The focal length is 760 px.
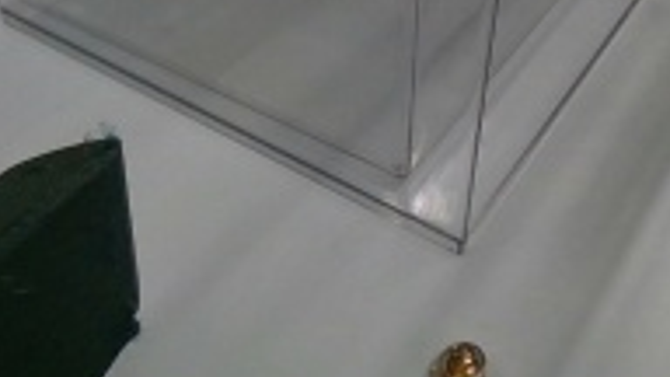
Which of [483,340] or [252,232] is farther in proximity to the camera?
[252,232]

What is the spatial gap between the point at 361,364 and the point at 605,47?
15.2cm

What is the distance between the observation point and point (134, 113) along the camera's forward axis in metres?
0.250

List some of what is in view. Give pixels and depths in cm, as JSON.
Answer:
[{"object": "small gold bead", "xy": [462, 368], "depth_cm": 17.6}]

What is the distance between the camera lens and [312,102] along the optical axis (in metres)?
0.228

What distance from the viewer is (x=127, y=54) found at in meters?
0.263

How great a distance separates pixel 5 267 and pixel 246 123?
17.4 cm

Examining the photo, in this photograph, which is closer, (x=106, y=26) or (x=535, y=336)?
(x=535, y=336)

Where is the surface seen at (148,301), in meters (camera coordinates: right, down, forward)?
(-0.046, 0.028, 0.201)

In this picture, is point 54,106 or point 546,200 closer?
point 546,200

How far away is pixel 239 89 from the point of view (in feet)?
0.799

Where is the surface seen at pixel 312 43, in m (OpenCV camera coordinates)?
(-0.006, -0.040, 0.207)

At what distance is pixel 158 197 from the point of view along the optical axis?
0.225 metres

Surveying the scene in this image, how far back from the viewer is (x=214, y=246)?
212mm

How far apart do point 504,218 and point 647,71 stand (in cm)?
9.0

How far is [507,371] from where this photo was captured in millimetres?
184

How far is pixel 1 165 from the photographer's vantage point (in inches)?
9.27

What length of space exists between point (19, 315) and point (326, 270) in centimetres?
13.5
